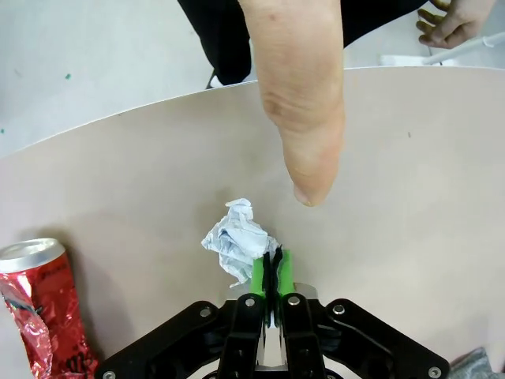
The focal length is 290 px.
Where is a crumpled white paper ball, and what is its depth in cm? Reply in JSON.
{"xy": [237, 241], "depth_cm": 14.6}
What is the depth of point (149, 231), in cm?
15.7
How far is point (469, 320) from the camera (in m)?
0.199
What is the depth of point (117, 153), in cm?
14.9
